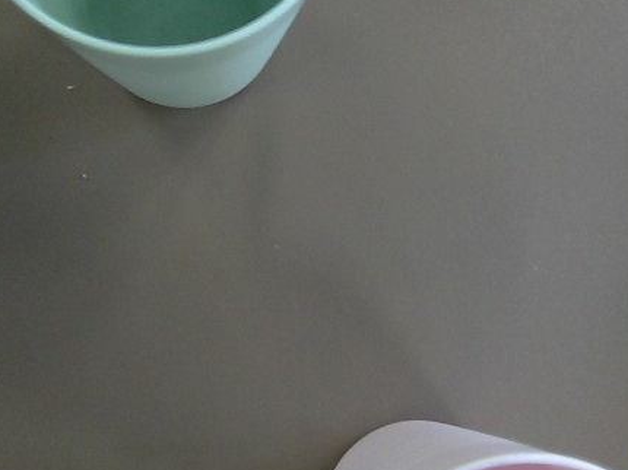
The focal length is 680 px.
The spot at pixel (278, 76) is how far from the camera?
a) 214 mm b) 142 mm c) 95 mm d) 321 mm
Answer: a
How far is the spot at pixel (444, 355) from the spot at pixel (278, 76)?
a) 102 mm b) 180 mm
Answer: a
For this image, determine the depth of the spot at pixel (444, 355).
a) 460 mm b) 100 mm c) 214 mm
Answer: c
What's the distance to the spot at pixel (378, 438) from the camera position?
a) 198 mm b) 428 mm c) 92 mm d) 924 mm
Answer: a
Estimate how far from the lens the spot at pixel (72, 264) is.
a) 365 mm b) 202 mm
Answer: b
